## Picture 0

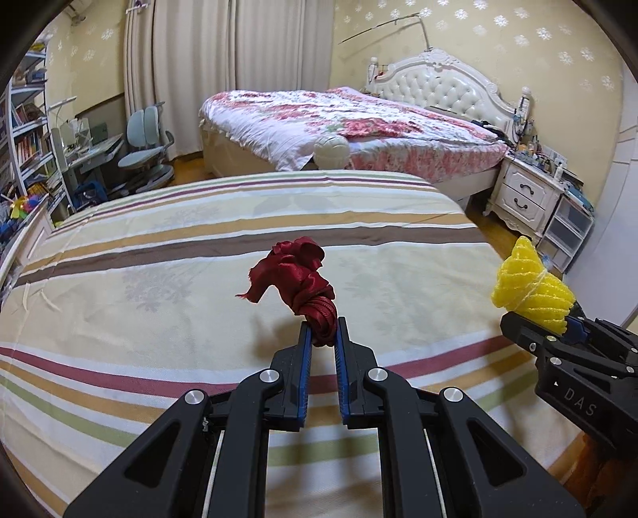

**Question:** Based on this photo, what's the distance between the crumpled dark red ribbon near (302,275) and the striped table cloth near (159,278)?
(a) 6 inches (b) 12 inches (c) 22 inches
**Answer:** a

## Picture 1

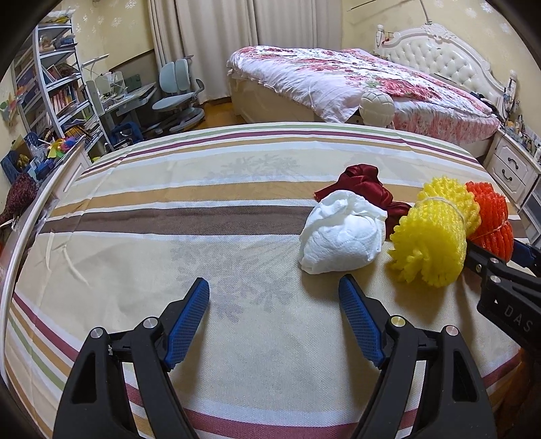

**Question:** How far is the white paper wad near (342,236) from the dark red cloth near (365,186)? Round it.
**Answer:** 2 inches

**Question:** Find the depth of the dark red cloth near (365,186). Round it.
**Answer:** 5 inches

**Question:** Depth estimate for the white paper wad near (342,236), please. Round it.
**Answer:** 4 inches

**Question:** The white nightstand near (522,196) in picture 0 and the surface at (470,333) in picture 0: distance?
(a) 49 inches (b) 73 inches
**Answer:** b

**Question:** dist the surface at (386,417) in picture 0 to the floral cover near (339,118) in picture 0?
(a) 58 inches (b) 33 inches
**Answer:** b

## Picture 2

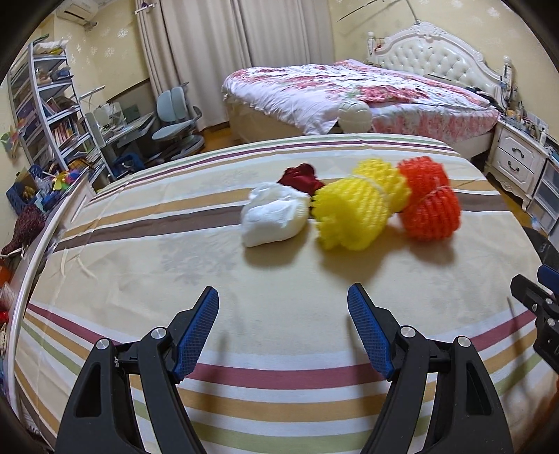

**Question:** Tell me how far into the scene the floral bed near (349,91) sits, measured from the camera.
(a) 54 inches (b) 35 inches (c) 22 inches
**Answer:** c

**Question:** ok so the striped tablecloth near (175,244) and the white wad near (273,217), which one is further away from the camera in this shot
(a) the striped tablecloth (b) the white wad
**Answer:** a

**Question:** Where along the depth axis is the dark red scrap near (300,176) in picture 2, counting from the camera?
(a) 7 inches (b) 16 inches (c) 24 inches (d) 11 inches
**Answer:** a

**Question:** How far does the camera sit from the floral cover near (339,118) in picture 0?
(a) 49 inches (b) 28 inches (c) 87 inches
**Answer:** b

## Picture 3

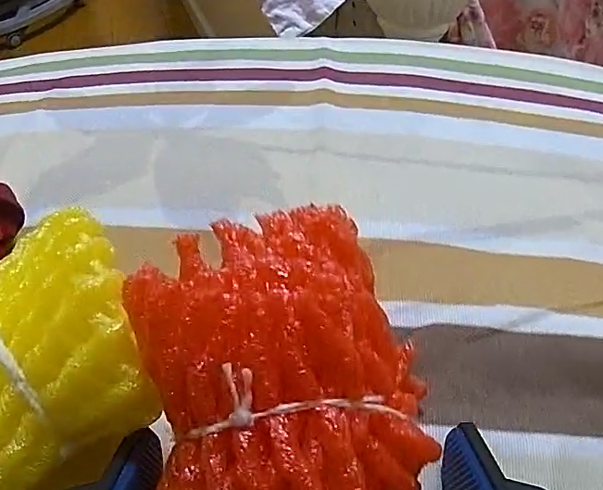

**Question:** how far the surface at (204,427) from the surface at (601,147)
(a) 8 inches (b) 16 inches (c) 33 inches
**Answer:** a

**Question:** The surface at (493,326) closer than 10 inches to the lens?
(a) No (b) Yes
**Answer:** b

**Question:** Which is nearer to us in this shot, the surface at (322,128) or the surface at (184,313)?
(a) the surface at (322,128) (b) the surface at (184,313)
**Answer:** b

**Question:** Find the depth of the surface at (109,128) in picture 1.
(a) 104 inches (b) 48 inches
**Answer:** b

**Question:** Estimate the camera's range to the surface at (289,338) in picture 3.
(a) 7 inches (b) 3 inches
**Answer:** b

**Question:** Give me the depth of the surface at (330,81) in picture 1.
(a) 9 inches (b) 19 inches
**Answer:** b

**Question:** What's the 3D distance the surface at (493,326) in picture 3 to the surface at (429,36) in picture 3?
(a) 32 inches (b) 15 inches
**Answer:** b

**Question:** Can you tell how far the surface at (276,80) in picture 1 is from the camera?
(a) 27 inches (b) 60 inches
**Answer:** a

